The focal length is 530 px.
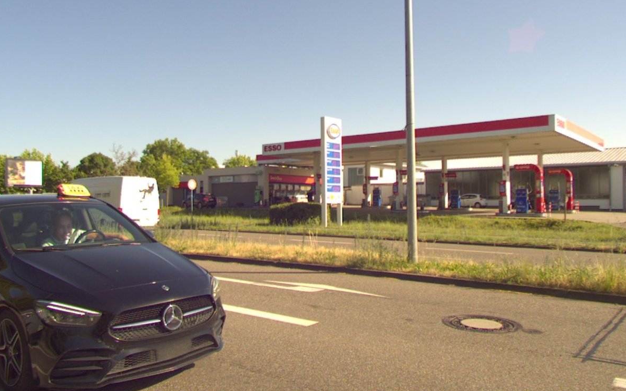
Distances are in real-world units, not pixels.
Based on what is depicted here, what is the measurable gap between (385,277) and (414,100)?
3.24m

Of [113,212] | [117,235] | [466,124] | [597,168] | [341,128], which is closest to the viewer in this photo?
[113,212]

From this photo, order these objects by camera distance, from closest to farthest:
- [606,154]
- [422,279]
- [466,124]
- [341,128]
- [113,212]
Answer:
[113,212] < [422,279] < [341,128] < [466,124] < [606,154]

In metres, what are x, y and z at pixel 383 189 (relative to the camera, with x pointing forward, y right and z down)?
(65.03, 8.54, -0.64)

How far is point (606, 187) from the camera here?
5147 centimetres

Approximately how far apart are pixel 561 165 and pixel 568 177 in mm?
11330

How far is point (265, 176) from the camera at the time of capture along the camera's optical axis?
54.4m

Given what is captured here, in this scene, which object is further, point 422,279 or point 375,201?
point 375,201

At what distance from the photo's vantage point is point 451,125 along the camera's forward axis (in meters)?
35.6

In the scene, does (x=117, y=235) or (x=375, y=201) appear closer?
(x=117, y=235)

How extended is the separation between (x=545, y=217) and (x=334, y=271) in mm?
28956

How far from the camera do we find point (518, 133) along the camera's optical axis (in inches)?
1306

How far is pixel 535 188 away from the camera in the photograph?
43942 mm

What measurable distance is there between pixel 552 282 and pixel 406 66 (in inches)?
173

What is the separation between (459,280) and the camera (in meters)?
8.74

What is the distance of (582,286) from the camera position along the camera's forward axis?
26.2 feet

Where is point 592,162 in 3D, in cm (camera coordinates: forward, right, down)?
(5180, 2603, -303)

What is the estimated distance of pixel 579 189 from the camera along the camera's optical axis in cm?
5264

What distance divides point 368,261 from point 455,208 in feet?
130

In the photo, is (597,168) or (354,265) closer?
(354,265)

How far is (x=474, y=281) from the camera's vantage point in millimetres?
8644

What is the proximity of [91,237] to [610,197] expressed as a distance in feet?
178

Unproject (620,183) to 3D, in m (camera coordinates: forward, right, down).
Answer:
(50.81, 28.01, -1.08)
